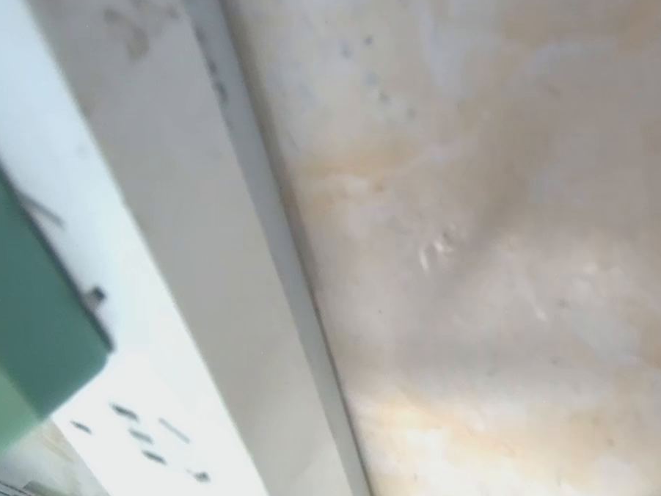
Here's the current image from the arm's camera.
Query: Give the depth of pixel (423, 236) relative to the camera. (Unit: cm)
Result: 7.5
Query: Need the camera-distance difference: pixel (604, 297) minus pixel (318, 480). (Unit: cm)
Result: -4.4
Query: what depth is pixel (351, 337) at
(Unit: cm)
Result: 9.8
